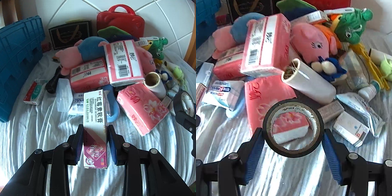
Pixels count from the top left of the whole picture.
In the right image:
I'd like the distance from the camera to point <285, 121>. Answer in a sentence.
Point <285, 121> has a depth from the camera of 18.6 centimetres.
Next: point <314, 63> or the tape roll at <293, 127>, which is closer to the camera? Answer in a sentence.
Between point <314, 63> and the tape roll at <293, 127>, the one closer to the camera is the tape roll at <293, 127>.
does point <321, 50> sit closer to the lens than point <370, 172> does
Answer yes or no.
no
Which is the more faraway one, point <254, 81> or point <243, 50>? Answer in a sentence.
As for point <254, 81> and point <243, 50>, the farther away is point <243, 50>.
